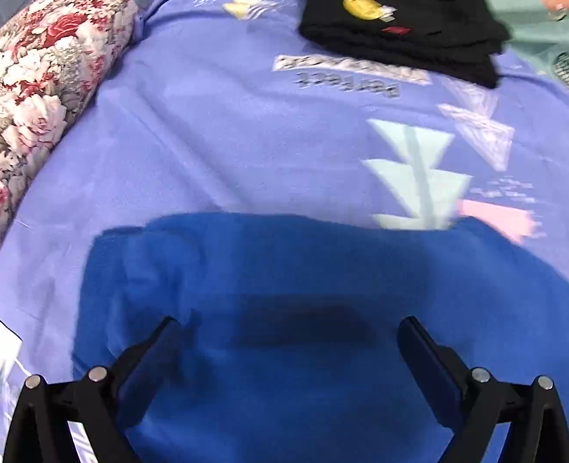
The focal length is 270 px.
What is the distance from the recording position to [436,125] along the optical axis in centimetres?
21.9

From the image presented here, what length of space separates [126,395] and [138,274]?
71 mm

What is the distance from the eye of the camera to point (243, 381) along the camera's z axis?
11.0cm

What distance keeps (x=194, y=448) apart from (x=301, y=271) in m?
0.105

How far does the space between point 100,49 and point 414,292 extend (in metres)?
0.474

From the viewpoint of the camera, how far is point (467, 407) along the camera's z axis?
0.052 m

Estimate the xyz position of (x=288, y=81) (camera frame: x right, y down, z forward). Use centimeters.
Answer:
(0.4, -15.2, 24.0)

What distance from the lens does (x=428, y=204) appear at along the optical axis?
0.183 m

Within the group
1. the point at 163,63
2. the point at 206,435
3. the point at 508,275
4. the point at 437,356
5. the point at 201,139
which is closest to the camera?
the point at 437,356

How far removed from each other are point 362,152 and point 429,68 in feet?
0.549

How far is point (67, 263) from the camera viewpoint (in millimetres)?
172

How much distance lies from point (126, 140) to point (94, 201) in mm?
70

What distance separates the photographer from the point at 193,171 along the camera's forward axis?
0.203m

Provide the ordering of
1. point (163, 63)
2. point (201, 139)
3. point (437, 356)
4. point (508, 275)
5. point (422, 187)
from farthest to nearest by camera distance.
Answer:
point (163, 63) > point (201, 139) > point (422, 187) > point (508, 275) > point (437, 356)

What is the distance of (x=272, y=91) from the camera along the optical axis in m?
0.236

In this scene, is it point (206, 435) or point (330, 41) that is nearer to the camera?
point (206, 435)

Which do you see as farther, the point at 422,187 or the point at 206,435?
the point at 422,187

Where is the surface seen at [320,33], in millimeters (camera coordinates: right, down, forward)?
(36, -202, 216)

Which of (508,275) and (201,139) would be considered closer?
(508,275)

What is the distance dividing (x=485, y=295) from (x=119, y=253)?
0.211 metres

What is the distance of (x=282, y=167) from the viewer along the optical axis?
0.662 ft

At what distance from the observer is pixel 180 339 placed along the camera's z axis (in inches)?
4.11

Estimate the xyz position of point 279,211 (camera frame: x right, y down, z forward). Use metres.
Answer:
(-0.003, -0.014, 0.184)
